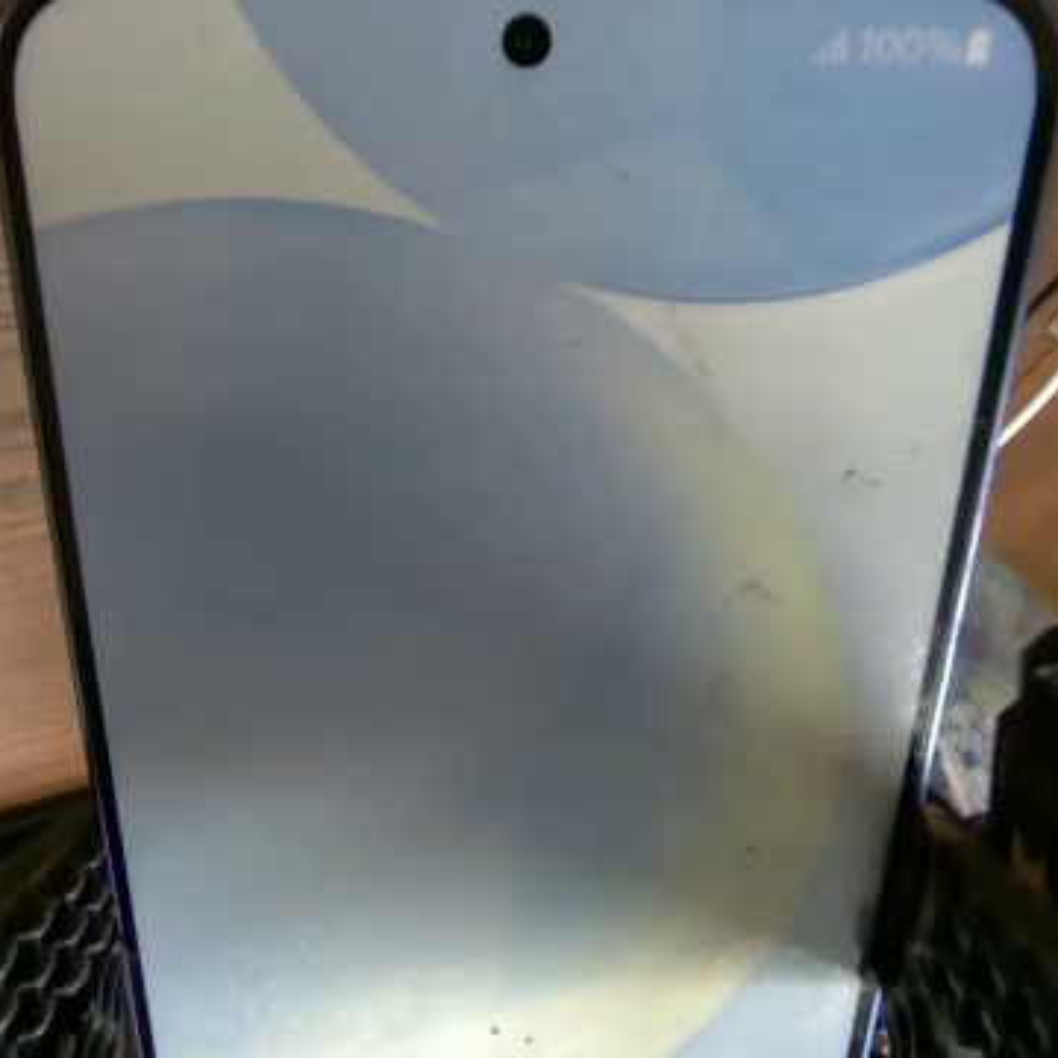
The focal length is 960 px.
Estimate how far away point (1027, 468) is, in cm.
67.2
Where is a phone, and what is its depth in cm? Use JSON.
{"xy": [518, 283], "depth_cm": 7.1}
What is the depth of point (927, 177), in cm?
6.8
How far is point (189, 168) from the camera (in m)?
0.068
